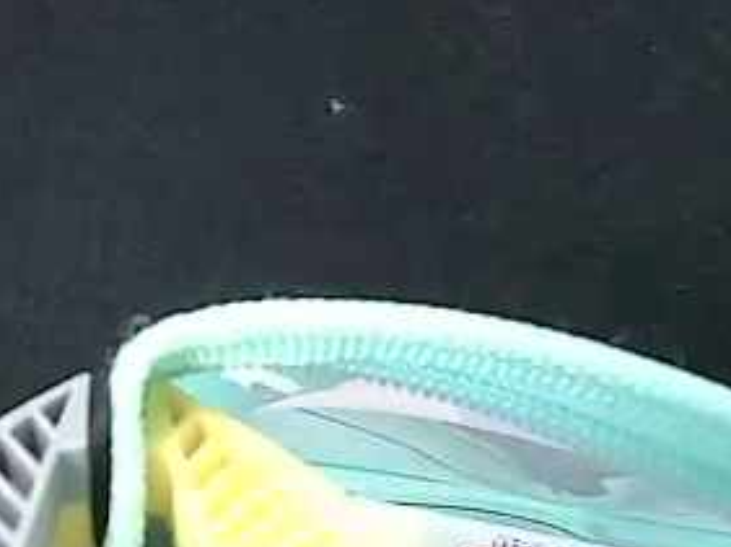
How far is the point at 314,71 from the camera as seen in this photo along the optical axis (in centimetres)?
30.4

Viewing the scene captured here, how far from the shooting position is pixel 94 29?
11.64 inches

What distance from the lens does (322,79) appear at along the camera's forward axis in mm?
304

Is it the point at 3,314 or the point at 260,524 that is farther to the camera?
the point at 3,314

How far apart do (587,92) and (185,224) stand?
0.109 meters

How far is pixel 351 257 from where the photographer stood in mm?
295

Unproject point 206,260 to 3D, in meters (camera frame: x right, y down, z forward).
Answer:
(-0.039, -0.003, 0.288)

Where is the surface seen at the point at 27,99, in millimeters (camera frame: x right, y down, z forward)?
(-85, -44, 288)

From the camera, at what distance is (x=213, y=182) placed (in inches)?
11.53

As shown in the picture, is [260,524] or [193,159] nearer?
[260,524]

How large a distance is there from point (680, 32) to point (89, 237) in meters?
0.162

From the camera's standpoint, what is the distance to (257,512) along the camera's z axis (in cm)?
11.5

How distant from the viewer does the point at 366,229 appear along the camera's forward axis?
0.297 m

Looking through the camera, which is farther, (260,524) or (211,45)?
(211,45)

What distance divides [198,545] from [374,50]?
213 mm

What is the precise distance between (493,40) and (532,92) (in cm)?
1.7

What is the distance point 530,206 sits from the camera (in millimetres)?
305

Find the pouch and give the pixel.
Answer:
[589, 400]
